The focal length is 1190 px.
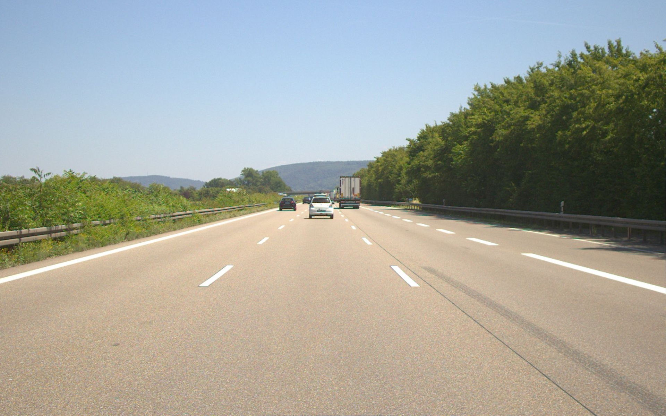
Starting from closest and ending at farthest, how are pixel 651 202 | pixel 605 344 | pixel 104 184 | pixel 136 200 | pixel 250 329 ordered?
pixel 605 344
pixel 250 329
pixel 104 184
pixel 136 200
pixel 651 202

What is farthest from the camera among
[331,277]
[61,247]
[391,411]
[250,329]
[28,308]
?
[61,247]

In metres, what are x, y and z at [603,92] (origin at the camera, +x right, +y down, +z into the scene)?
(12.28, -5.00, 53.52)

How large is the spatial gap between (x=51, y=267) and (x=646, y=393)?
17124 millimetres

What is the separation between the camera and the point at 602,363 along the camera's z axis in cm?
1068

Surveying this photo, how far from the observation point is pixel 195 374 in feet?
32.6

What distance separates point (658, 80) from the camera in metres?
42.4

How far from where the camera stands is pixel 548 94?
67255 mm

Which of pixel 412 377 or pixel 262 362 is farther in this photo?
pixel 262 362

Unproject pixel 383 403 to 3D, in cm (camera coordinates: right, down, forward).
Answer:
(39, 144, 866)

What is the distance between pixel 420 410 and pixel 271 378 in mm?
1820

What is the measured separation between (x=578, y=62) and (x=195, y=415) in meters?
54.3

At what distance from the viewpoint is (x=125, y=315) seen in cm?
1470

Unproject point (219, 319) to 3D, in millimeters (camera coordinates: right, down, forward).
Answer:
(-1362, 1405, 14473)

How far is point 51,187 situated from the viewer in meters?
31.2

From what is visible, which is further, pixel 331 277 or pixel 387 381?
pixel 331 277

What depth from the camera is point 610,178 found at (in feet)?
179

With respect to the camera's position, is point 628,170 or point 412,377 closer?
point 412,377

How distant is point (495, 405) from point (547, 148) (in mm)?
63480

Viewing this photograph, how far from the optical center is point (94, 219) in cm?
3504

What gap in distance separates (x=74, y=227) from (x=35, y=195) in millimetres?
1706

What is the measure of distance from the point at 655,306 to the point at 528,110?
55.1 m

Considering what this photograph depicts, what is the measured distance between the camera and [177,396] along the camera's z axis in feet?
29.4
